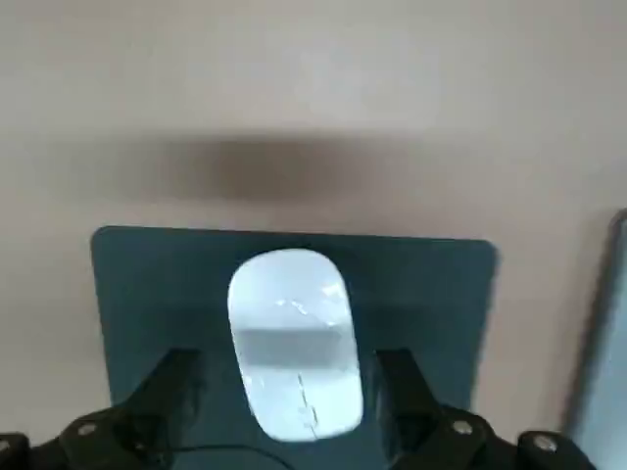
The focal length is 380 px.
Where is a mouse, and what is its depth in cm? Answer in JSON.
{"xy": [290, 317], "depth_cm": 17.2}
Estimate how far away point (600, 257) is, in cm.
19.4
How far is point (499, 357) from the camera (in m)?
0.211
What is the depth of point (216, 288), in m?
0.198
